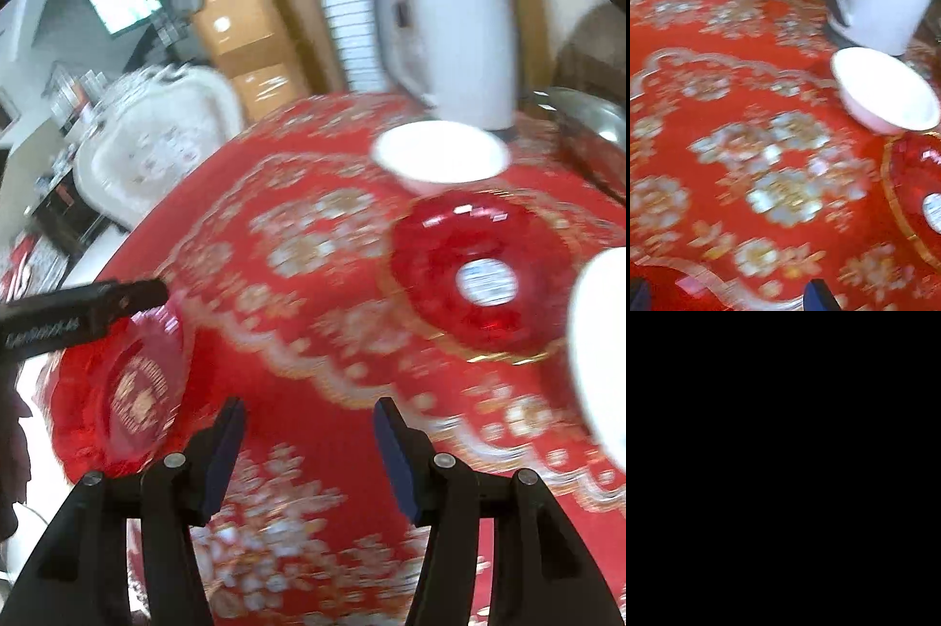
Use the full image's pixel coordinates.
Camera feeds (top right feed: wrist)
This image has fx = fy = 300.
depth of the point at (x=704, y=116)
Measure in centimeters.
About 28.1 centimeters from the camera.

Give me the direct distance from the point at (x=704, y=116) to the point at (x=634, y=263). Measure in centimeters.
Just about 17.1 centimeters.

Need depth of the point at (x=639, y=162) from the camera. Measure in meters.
Depth: 0.232 meters.

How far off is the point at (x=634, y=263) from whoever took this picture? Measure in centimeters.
13.8 centimeters, roughly.

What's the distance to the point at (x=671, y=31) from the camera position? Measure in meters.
0.374 meters.

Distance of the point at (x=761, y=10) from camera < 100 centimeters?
yep

